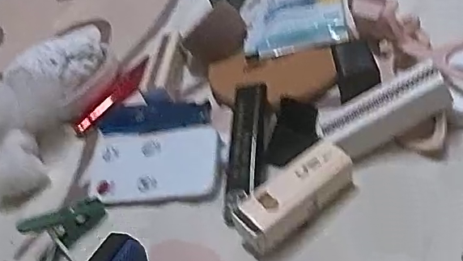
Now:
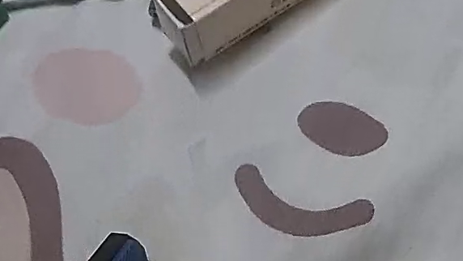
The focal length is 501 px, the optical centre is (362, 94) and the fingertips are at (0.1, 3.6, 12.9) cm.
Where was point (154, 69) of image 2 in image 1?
[233, 255]
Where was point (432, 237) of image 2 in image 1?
out of view
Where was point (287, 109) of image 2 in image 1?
out of view
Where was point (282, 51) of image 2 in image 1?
[318, 241]
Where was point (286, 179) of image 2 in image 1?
out of view
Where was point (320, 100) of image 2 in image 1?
out of view
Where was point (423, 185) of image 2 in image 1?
out of view
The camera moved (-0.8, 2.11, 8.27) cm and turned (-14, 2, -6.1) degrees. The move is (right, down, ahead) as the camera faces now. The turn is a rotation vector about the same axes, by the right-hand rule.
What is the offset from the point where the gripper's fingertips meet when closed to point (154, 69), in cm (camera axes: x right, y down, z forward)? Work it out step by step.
Same point in image 1: (233, 255)
Lens distortion: large, but it mostly cancels out here
Corrected for the turn = (233, 255) rotated by (14, -2, 6.1) degrees = (211, 114)
Shift in x = 211 - 154 = 57 px
Pixels from centre = 211 - 362 = -151 px
Depth = (focal length × move right - pixels from centre × move ahead) / shift = (501 × (-0.8) - (-151) × 8.27) / 57 = (-400.8 - (-1248.77)) / 57 = 847.97 / 57 = 14.9 cm
Right of the camera ≈ -6.6 cm
Down from the camera ≈ -0.8 cm
From the fingertips = (right, down, depth) - fingertips = (-6.6, -0.8, 14.9) - (0.1, 3.6, 12.9) = (-6.7, -4.4, 2.0) cm
Between the fingers? no
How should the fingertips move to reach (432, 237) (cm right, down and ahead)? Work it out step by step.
Same point in image 1: out of view, so can't triangulate
Estimated depth ≈ 11.3 cm
Right of the camera = (x - centre x) × depth / focal length = (432 - 362) × 11.3 / 501 = 1.6 cm
Down from the camera = (y - centre y) × depth / focal length = (237 - 94) × 11.3 / 501 = 3.2 cm
From the fingertips = (right, down, depth) - fingertips = (1.6, 3.2, 11.3) - (0.1, 3.6, 12.9) = (1.5, -0.4, -1.6) cm
Between the fingers? yes
